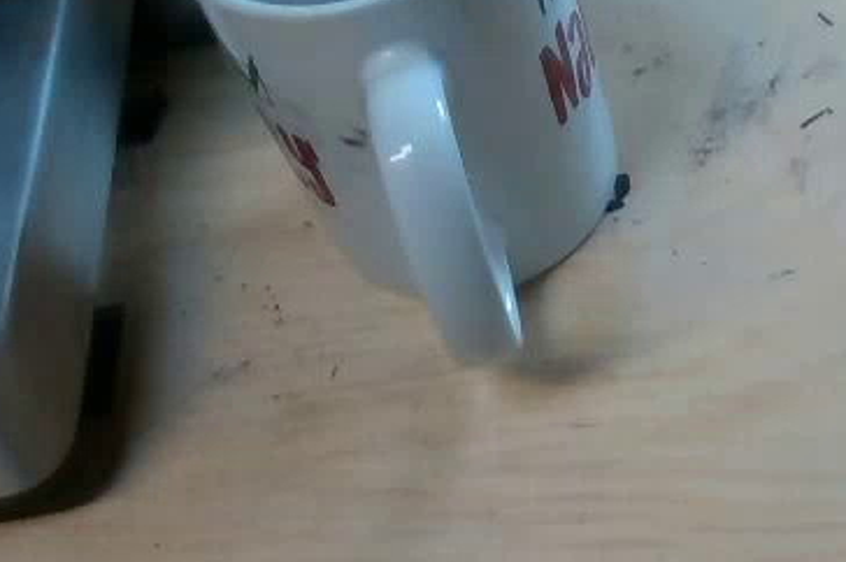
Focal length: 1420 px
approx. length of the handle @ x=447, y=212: 7 cm
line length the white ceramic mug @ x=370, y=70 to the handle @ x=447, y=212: 4 cm
